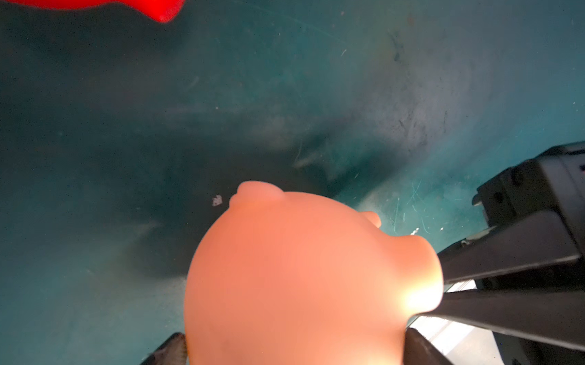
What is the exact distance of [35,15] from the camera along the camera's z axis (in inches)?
3.50

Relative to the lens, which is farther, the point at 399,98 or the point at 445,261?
the point at 399,98

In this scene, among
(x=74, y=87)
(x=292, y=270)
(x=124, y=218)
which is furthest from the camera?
(x=124, y=218)

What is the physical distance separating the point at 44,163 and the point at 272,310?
0.379 ft

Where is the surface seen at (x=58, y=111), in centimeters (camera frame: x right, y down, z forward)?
(-9.8, -2.8, 9.8)

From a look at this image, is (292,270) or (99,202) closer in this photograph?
(292,270)

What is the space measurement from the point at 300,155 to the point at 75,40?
4.44 inches

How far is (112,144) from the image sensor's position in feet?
0.356

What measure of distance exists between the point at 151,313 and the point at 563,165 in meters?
0.230

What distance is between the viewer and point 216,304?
7.6cm

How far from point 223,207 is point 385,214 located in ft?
0.450

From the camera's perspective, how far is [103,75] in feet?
0.331

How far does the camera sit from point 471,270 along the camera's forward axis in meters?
0.106

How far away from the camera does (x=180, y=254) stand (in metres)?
0.136

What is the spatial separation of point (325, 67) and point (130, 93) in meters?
0.102

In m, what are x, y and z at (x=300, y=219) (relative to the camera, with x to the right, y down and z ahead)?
(0.003, 0.013, 0.084)

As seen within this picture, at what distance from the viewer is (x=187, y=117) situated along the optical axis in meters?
0.118

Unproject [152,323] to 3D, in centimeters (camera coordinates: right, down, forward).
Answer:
(-8.9, 8.4, 14.2)

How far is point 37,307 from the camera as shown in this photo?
0.375 feet

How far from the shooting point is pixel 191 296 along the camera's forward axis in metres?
0.082

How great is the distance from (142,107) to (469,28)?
225mm

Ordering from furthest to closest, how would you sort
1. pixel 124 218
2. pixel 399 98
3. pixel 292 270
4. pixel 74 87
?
pixel 399 98, pixel 124 218, pixel 74 87, pixel 292 270

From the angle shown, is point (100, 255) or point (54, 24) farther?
point (100, 255)
